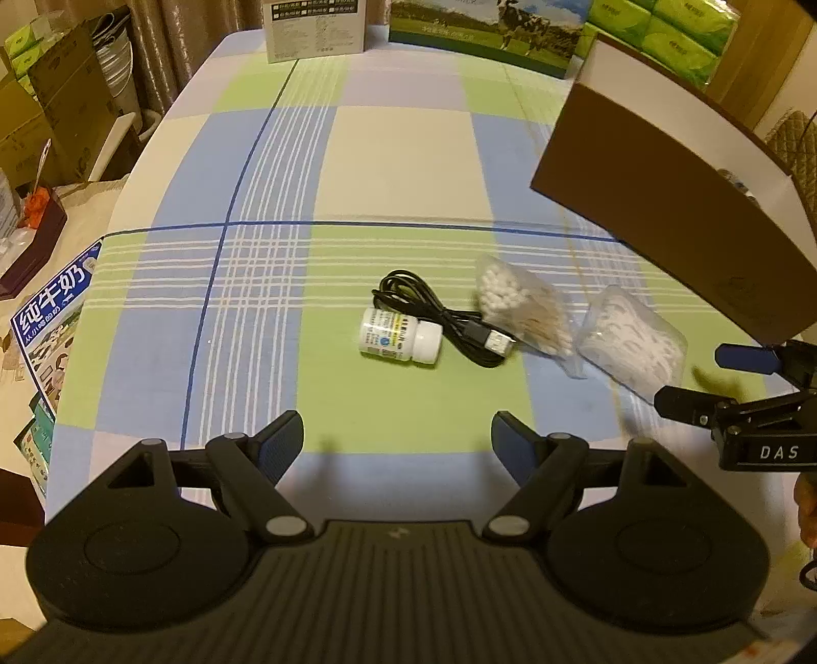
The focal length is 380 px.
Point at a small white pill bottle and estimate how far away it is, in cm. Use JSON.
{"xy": [392, 335], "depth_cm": 22.1}
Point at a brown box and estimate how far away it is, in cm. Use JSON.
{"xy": [637, 150], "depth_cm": 23.1}
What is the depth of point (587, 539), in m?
0.052
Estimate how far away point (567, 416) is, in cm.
23.1
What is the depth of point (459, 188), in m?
0.315
